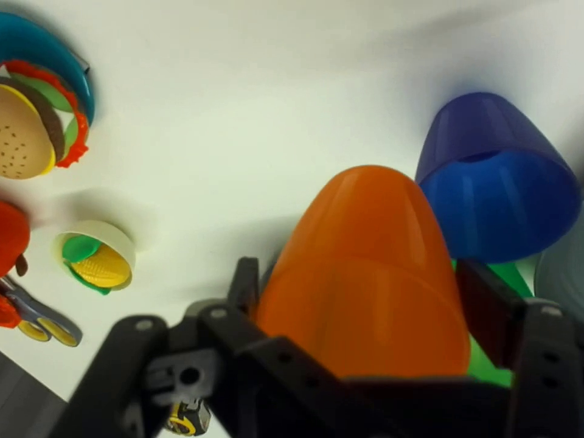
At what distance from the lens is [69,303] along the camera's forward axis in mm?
546

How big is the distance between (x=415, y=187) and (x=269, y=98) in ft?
0.502

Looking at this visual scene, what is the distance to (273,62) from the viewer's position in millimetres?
284

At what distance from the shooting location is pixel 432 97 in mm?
282

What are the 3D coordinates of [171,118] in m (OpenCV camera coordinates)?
(-0.089, -0.074, 0.326)

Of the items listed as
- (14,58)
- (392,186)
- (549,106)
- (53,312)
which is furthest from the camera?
(53,312)

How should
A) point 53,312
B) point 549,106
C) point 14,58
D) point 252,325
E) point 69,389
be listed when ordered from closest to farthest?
point 252,325 < point 549,106 < point 14,58 < point 53,312 < point 69,389

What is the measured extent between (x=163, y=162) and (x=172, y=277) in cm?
15.4

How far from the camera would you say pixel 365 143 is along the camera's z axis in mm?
312

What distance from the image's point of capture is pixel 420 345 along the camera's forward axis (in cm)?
16.2

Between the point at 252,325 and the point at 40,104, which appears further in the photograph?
the point at 40,104

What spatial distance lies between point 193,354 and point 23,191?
1.264ft

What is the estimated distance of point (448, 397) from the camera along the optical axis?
0.092 meters

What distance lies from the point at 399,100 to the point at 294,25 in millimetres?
81

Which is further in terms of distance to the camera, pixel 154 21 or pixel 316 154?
pixel 316 154

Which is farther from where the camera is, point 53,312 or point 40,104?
point 53,312

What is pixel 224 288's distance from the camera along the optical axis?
1.510 feet

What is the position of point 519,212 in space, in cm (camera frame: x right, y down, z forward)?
(13.2, -0.4, 26.6)

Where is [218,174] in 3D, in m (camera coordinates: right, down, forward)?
(-0.059, -0.036, 0.355)

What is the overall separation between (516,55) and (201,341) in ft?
0.792

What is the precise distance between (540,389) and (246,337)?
0.061 meters

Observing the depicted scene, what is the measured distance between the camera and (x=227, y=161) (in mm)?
344

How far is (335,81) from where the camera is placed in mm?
286
